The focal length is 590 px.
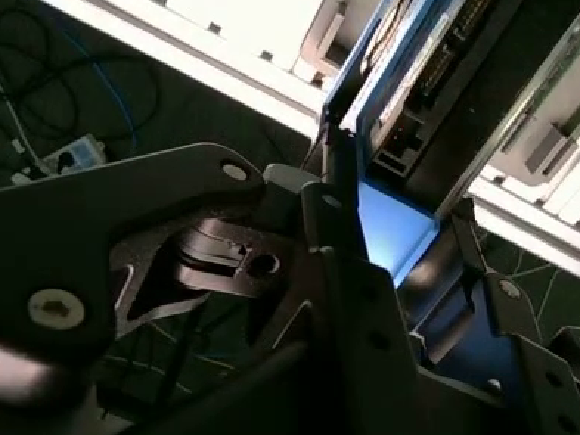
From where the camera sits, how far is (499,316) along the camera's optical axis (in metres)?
0.11

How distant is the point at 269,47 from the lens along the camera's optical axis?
0.41 metres

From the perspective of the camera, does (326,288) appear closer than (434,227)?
Yes

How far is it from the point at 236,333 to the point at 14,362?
1492 mm

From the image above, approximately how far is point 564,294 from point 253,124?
91.4cm

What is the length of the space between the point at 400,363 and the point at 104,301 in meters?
0.04

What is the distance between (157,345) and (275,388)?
5.096 feet

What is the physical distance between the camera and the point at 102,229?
0.08m

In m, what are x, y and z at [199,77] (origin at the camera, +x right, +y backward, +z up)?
(-0.063, -0.428, 0.100)

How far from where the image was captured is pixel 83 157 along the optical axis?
1.37 meters

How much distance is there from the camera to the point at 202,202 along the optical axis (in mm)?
100

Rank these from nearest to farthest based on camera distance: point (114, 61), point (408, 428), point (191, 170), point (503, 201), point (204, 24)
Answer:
point (408, 428), point (191, 170), point (204, 24), point (503, 201), point (114, 61)

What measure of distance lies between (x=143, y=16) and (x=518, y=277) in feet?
4.23

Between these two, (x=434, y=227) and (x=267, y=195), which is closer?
(x=267, y=195)

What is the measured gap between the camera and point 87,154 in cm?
136.8

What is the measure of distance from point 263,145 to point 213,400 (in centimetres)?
127.7

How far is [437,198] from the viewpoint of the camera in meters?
0.14

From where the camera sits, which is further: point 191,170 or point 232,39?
point 232,39

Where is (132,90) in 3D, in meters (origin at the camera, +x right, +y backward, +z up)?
(-0.338, -1.306, 0.273)

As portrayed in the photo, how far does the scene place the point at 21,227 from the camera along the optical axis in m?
0.08

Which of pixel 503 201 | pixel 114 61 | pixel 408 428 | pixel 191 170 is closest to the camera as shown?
pixel 408 428

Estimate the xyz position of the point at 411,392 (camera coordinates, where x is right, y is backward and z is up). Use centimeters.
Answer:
(1.6, -7.6, -2.3)

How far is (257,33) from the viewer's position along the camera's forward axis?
411mm
